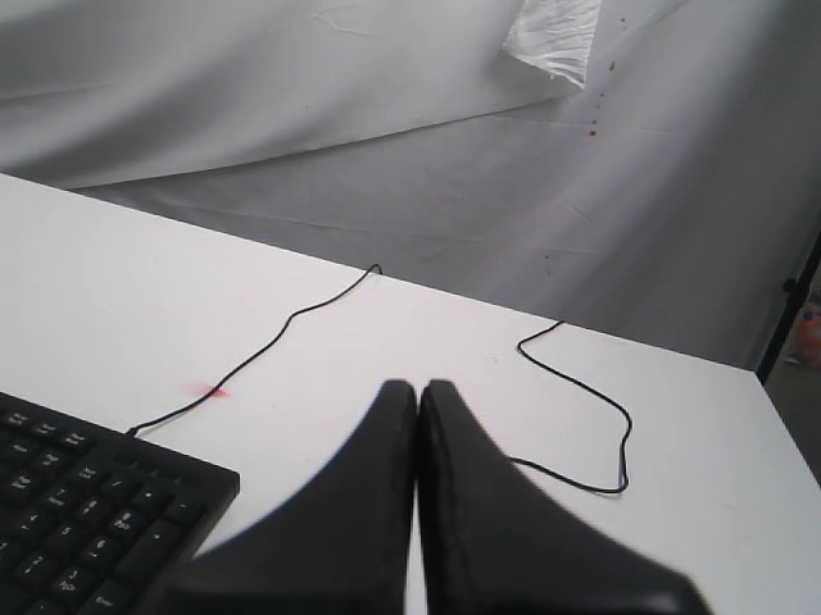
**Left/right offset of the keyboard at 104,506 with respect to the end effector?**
About 15.6cm to the left.

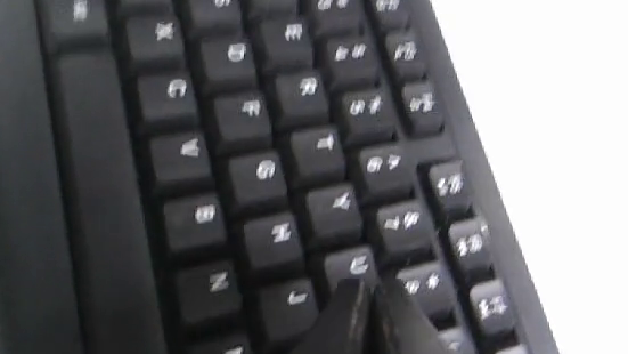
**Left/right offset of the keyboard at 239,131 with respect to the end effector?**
About 3.7cm to the left.

